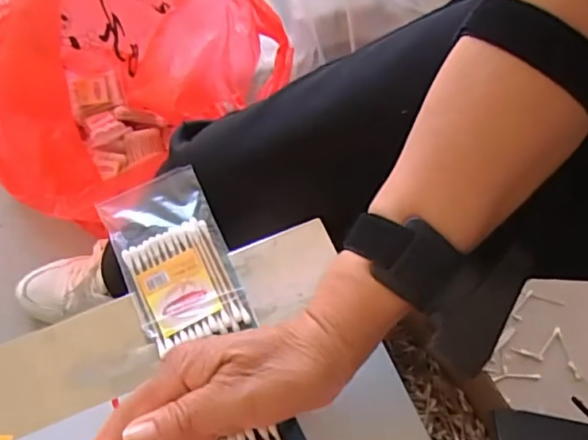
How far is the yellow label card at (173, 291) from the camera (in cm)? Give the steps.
Edges: (143, 301), (208, 269)
Physical size ≈ 4.4 cm
Apparent size = √((208 − 143)² + (301 − 269)²) = 72 px
Focal length ≈ 580 px
Distance from the camera = focal length × physical size ÷ apparent size = 580 × 4.4 ÷ 72 = 35.4 cm
